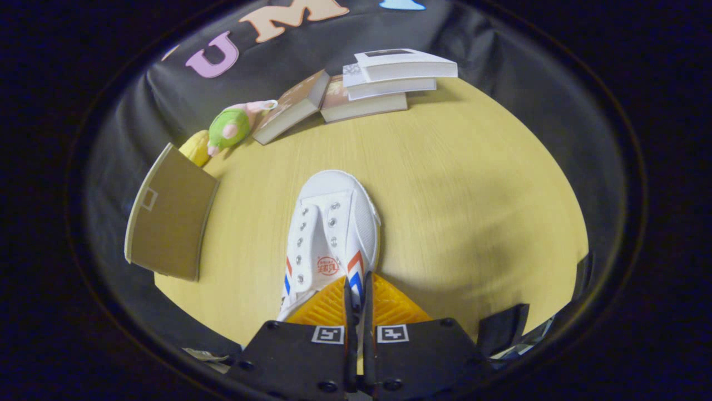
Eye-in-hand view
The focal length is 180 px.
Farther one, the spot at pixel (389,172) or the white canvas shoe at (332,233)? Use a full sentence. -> For the spot at pixel (389,172) versus the white canvas shoe at (332,233), the deeper object is the spot at pixel (389,172).
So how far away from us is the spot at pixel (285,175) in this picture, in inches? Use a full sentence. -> From where the picture was taken, the spot at pixel (285,175) is about 11.5 inches away.
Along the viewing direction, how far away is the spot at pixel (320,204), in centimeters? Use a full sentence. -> The camera is separated from the spot at pixel (320,204) by 18.4 centimeters.
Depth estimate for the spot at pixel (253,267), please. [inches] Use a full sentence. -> The spot at pixel (253,267) appears at a camera distance of 9.1 inches.
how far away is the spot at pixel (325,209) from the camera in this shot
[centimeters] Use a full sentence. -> The distance from the camera to the spot at pixel (325,209) is 17.8 centimeters.
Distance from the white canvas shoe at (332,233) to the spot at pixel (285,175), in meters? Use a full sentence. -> The real-world distance between the spot at pixel (285,175) and the white canvas shoe at (332,233) is approximately 0.190 meters.
